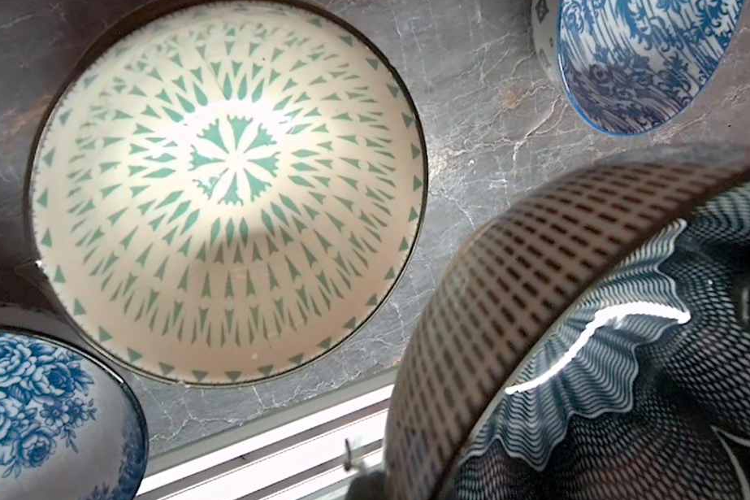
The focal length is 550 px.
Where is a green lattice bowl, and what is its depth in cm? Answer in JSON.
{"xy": [230, 173], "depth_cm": 20.9}
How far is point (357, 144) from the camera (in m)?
0.205
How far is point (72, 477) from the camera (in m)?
0.238
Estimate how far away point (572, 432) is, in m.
0.145
